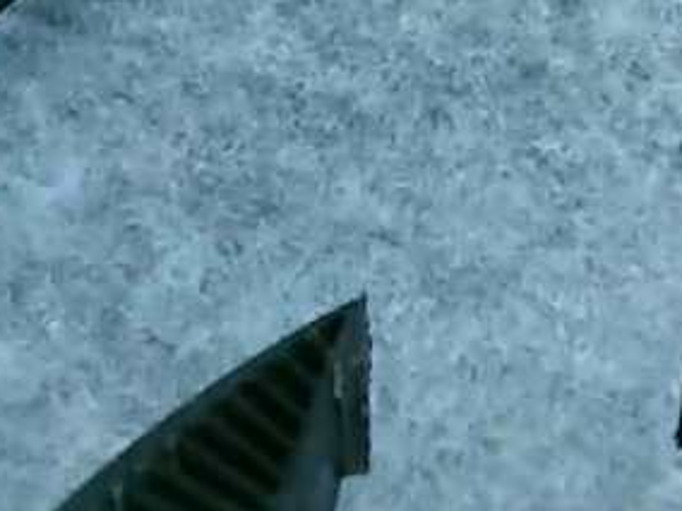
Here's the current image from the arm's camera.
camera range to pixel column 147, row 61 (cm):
14.7
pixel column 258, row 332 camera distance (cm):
14.5
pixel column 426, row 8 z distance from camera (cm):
14.2
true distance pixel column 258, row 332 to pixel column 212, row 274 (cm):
1.0
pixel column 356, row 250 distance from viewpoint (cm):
14.3
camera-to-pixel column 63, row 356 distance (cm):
14.8
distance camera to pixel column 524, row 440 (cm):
14.1
